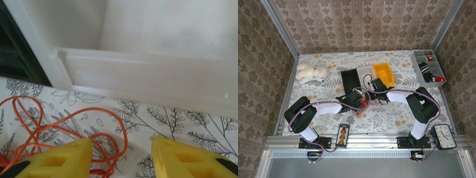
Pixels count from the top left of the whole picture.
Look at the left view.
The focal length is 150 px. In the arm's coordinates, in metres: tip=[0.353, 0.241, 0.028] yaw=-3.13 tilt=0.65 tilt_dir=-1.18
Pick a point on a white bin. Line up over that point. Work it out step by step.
White bin: at (148, 70)
Where the gripper would land: (126, 140)
Error right in the picture ≈ 0.021 m
Error up in the picture ≈ 0.038 m
Picture right, in the arm's axes = (cos(yaw), sin(yaw)) = (cos(-3.13), sin(-3.13)) = (-1.000, -0.012)
Picture up, in the arm's axes = (-sin(yaw), cos(yaw)) = (0.012, -1.000)
Move = error right × picture right + error up × picture up = 0.021 × (-1.000, -0.012) + 0.038 × (0.012, -1.000) = (-0.021, -0.038) m
Goal = tip + move = (0.353, 0.241) + (-0.021, -0.038) = (0.332, 0.203) m
Length of the move = √((-0.021)² + (-0.038)²) = 0.043 m
Lined up already (within 0.02 m)? 0.043 ≥ 0.02, so no
